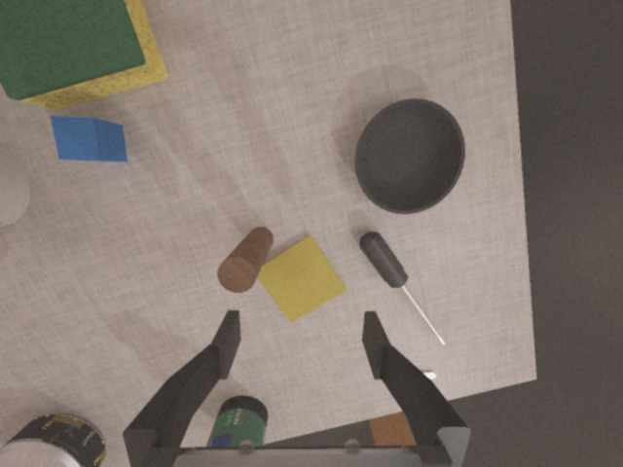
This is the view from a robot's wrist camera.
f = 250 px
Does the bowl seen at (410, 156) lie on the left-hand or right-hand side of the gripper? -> right
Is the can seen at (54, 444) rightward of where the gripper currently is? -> nope
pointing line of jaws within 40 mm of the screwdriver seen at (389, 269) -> nope
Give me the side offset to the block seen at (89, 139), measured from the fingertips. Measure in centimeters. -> left 14.4
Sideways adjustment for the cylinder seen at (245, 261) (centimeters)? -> left 3.1
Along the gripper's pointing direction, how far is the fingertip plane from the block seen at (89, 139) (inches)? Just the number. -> 1.9
